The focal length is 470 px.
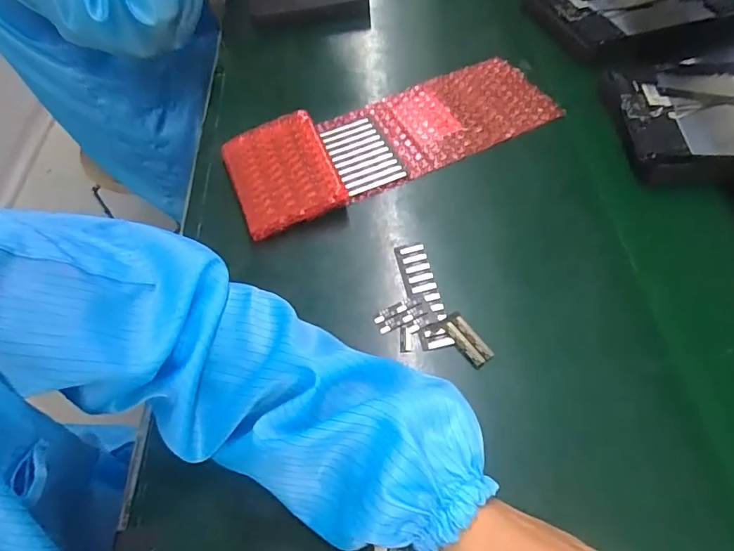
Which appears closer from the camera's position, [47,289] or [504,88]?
[47,289]

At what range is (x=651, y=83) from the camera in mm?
483

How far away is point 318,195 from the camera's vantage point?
417 millimetres

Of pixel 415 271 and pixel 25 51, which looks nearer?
pixel 415 271

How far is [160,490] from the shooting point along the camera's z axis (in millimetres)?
318

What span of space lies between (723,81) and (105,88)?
0.779 metres

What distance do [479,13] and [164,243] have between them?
0.635 meters

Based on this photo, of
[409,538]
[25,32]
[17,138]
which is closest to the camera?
[409,538]

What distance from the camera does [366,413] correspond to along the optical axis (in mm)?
241

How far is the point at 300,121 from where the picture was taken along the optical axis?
0.466m

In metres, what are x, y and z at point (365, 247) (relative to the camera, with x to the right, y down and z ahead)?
(-0.001, -0.024, 0.415)

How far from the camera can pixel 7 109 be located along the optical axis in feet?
2.156

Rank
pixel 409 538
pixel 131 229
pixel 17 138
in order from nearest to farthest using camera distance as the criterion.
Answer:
1. pixel 409 538
2. pixel 131 229
3. pixel 17 138

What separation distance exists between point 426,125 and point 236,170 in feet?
0.648

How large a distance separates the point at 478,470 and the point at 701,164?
14.32 inches

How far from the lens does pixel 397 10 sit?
761 mm

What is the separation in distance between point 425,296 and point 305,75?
1.267 feet

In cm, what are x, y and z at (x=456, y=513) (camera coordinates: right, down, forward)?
(4.3, 11.3, 22.4)

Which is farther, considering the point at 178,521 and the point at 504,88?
the point at 504,88

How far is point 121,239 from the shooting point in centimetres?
30.0

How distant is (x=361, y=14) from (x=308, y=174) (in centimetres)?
31.7

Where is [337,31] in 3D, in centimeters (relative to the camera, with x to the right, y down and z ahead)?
(-3.9, -32.6, 63.3)

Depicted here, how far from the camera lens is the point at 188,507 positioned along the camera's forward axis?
1.031ft
